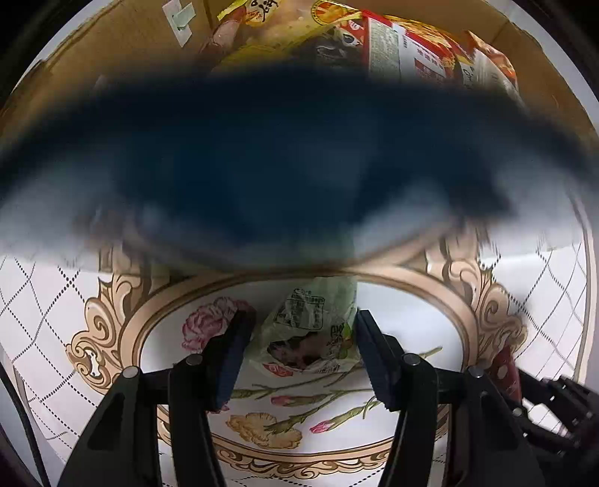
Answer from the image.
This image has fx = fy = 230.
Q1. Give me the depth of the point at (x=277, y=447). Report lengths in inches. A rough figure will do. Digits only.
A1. 5

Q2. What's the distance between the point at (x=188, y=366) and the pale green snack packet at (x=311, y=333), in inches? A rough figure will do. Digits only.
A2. 2

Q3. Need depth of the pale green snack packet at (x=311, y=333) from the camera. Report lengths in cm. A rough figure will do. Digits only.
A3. 10

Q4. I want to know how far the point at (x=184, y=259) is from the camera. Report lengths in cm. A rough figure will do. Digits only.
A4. 11

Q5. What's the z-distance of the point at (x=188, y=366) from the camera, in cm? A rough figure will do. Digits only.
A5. 7

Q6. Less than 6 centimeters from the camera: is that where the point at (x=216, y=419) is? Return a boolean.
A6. False

